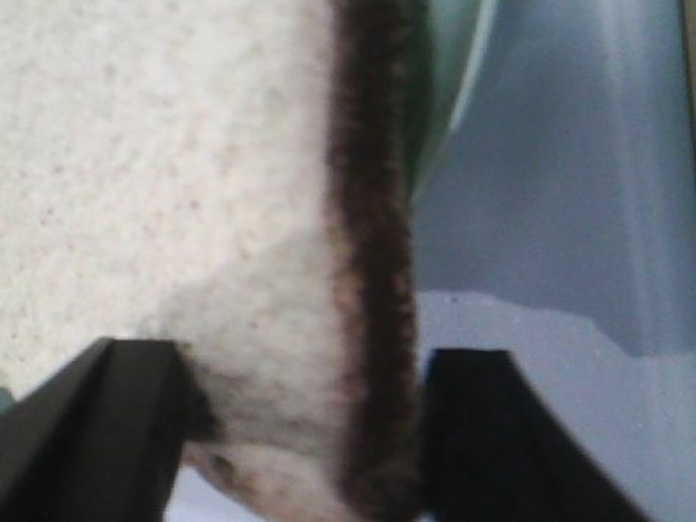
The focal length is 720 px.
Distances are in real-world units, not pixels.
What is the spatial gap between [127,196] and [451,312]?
6.6 centimetres

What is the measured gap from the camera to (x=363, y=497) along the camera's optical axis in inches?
3.97

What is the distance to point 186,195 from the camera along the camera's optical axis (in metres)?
0.11

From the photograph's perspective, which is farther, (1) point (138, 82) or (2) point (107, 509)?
(1) point (138, 82)

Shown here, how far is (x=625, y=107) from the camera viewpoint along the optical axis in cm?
10.6

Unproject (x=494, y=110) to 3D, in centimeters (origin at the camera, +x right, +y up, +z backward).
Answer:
(2.4, 2.4, -11.7)

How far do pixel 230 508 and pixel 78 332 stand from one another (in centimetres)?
12.4

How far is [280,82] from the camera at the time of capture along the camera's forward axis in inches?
3.77

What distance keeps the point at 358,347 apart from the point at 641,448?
7.0 centimetres

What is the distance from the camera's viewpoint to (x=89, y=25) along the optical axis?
0.380 ft

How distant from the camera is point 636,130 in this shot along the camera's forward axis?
0.351 ft

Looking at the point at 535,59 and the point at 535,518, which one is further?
the point at 535,59

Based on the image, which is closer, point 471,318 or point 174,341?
point 174,341

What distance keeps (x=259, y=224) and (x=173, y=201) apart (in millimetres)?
19

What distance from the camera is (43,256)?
0.439 ft

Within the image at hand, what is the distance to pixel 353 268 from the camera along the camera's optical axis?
9.4cm

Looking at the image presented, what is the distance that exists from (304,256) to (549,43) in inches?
1.90

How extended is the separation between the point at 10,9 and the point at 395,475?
0.340 ft

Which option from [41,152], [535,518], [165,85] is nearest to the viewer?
[535,518]

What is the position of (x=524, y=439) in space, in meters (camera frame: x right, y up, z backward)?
(0.022, -0.022, -0.091)

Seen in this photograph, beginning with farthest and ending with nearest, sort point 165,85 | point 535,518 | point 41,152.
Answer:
1. point 41,152
2. point 165,85
3. point 535,518

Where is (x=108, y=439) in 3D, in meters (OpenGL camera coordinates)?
(-0.030, -0.023, -0.090)

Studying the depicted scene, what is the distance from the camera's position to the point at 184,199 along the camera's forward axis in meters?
0.11
